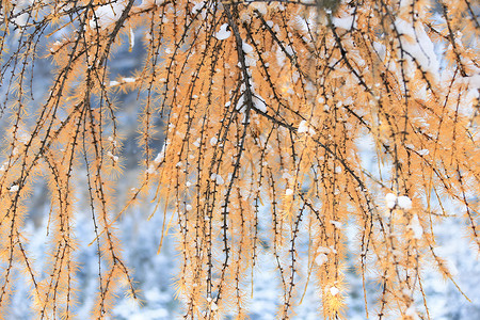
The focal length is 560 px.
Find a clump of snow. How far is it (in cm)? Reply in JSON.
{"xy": [418, 48], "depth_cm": 93.8}
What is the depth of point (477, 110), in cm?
88.6
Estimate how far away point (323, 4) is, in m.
0.91
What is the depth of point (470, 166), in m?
1.24
